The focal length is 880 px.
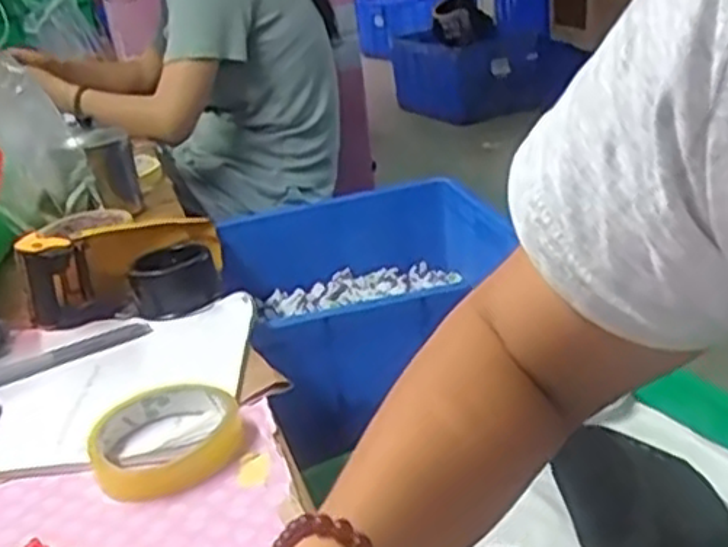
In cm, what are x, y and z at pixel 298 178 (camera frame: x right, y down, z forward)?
(-12.3, -17.9, 165.5)

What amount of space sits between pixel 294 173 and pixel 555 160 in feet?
4.461

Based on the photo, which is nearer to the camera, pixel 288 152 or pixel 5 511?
pixel 5 511

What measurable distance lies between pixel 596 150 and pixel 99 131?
86.3cm

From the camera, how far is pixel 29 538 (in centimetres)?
50.6

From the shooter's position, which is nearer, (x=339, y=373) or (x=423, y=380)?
(x=423, y=380)

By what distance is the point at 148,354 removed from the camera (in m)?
0.730

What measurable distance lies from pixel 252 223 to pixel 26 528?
1.092 meters

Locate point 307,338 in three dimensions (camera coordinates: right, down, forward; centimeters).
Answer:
(-7.0, 7.9, 107.9)

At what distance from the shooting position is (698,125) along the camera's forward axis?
242 millimetres

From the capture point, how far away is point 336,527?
307 mm

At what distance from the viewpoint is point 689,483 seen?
0.850 metres

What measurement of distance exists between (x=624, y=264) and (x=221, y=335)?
1.675ft

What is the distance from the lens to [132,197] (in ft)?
3.549

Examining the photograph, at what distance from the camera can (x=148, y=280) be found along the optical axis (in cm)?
75.3

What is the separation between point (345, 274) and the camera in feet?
5.115

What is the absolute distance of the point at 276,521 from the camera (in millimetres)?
485

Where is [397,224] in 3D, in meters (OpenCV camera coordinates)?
(0.061, -0.089, 1.601)

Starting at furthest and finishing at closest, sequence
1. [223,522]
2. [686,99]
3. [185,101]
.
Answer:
[185,101] → [223,522] → [686,99]

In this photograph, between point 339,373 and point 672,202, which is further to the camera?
point 339,373

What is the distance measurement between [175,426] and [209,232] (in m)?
0.255

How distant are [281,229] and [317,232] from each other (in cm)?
6.6

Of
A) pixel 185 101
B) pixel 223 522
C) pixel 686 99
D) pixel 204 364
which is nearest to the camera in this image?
pixel 686 99
